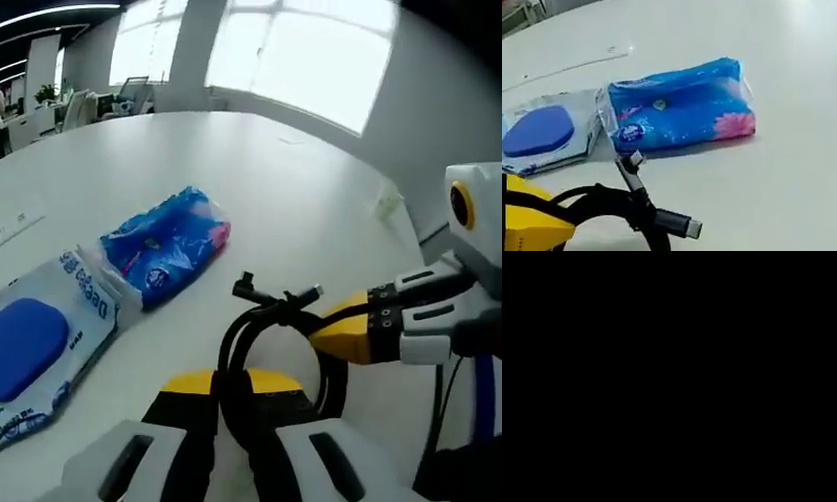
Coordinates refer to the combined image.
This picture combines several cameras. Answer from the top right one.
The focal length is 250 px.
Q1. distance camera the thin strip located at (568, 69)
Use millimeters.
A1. 408 millimeters

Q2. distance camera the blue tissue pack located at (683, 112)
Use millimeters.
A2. 226 millimeters

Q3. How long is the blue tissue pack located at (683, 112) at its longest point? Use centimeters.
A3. 13.1 centimeters

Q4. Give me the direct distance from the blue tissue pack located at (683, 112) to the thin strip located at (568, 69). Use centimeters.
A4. 28.8 centimeters

